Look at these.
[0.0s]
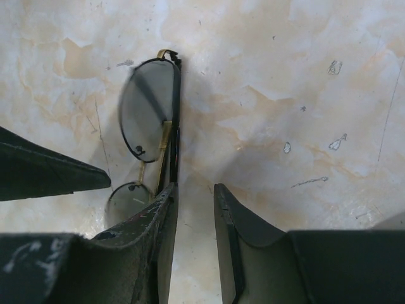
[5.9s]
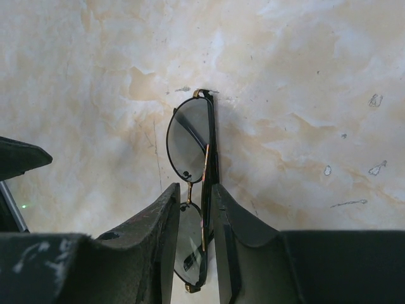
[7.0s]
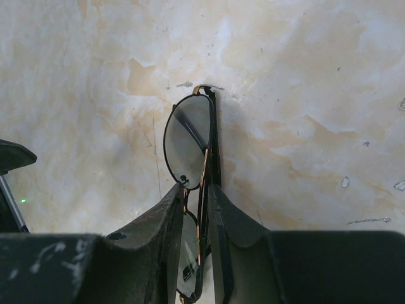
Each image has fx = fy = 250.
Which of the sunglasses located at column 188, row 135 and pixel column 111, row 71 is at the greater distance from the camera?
pixel column 111, row 71
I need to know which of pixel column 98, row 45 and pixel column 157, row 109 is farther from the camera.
pixel column 98, row 45
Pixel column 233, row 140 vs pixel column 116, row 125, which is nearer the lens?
pixel column 233, row 140
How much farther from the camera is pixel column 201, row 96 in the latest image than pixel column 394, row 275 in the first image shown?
13.8 cm
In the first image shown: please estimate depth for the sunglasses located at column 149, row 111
~16.8 cm
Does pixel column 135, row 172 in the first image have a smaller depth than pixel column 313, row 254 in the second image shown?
no
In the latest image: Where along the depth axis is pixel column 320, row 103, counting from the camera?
~13.7 cm
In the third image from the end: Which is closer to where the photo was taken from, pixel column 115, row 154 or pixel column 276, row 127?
pixel column 276, row 127
